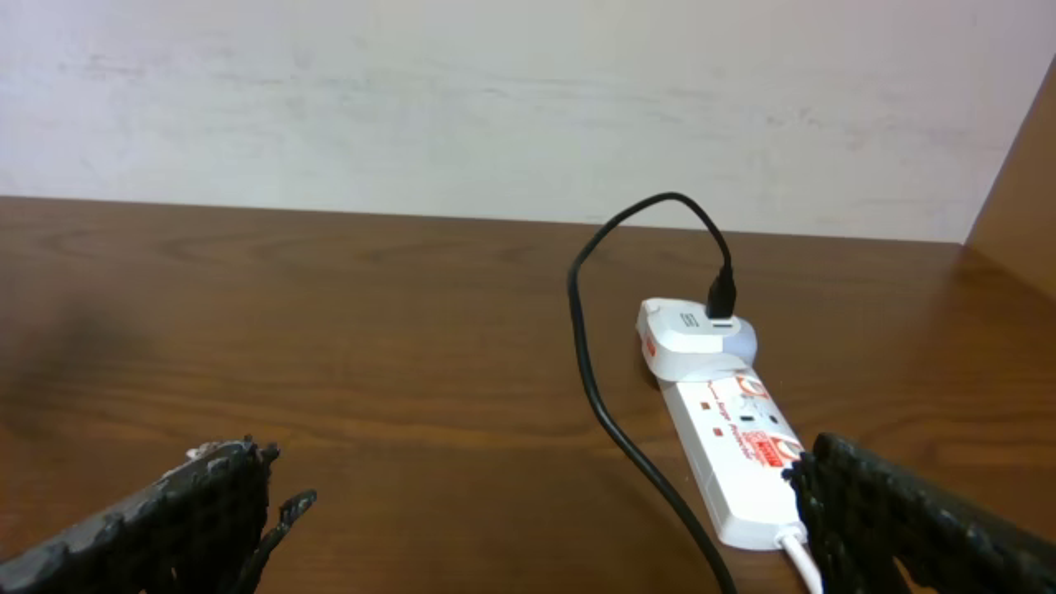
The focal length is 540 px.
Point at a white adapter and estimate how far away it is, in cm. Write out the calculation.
Position in the image: (743, 446)
Edge pixels: (681, 300), (782, 547)
Span in pixels = √((782 − 681)² + (547 − 300)²) = 267 px
True span ≈ 15.9 cm
Distance from the camera = focal length × true span / span in pixels = 540 × 15.9 / 267 = 32.2 cm
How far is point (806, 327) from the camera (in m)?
0.471
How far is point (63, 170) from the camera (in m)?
0.583
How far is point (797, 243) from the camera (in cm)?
62.9
